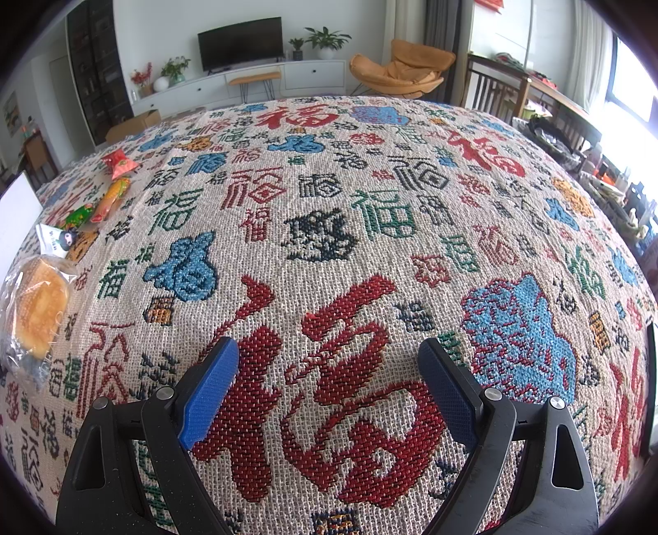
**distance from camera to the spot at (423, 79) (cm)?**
About 124.4 cm from the camera.

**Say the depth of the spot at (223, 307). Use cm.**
Around 13.0 cm.

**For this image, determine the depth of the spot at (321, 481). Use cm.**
Roughly 7.9 cm from the viewpoint.

